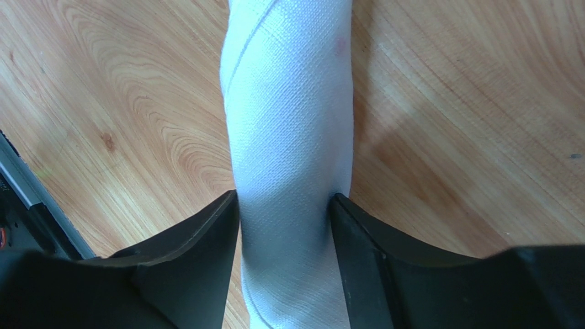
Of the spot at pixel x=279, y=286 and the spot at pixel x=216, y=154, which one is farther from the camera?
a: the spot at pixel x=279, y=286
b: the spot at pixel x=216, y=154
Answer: b
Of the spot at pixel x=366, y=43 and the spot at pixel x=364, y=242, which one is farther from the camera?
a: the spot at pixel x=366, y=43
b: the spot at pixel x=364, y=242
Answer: a
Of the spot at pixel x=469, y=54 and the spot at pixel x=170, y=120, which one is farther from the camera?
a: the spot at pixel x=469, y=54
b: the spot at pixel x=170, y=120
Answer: b
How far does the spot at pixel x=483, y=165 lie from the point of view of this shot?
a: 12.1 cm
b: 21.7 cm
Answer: a
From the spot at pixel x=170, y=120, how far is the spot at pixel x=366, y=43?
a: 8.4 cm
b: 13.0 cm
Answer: b
